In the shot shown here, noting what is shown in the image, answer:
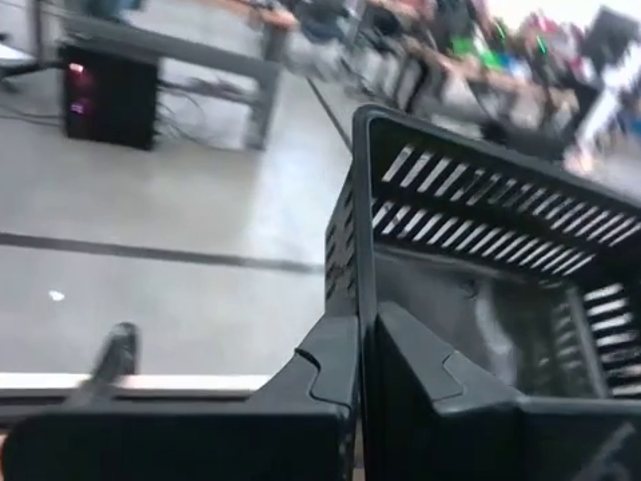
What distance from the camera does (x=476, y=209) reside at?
19.0 cm

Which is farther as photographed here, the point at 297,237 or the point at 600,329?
the point at 297,237

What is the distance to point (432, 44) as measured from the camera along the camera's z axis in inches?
122.53

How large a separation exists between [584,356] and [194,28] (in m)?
3.210

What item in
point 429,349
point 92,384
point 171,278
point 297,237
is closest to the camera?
point 429,349

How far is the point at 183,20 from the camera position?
112.83 inches

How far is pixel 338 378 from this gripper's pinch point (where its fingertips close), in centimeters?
4.5

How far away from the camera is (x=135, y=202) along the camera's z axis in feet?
6.975

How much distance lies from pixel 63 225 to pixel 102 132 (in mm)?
771

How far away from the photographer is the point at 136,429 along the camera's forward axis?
34mm

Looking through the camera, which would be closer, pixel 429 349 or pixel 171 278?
pixel 429 349

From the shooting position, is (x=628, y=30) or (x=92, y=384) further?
(x=628, y=30)

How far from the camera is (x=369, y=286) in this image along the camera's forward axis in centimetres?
10.5

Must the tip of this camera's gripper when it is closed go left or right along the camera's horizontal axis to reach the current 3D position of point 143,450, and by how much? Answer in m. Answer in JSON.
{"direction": "left", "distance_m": 0.026}

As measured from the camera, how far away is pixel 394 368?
2.98 inches

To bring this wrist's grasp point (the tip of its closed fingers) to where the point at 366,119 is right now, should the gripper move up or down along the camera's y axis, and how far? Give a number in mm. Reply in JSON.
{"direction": "up", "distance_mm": 61}

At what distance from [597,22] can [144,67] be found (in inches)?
132.42

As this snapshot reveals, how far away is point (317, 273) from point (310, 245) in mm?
226

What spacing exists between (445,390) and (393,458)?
25mm

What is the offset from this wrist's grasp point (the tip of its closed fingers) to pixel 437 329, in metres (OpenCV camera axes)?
(0.039, 0.019, 0.078)

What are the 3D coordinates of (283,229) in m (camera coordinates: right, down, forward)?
(-0.192, -0.059, 2.272)

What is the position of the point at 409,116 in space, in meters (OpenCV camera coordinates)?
(0.033, -0.046, 0.160)

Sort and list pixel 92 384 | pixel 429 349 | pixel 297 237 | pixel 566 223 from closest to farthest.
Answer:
pixel 429 349, pixel 566 223, pixel 92 384, pixel 297 237

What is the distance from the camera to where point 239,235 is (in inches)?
83.71

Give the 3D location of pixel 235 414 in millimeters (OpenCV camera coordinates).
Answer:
(-7, 14, 34)

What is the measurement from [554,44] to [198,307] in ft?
11.332

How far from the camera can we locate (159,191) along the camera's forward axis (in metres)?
2.255
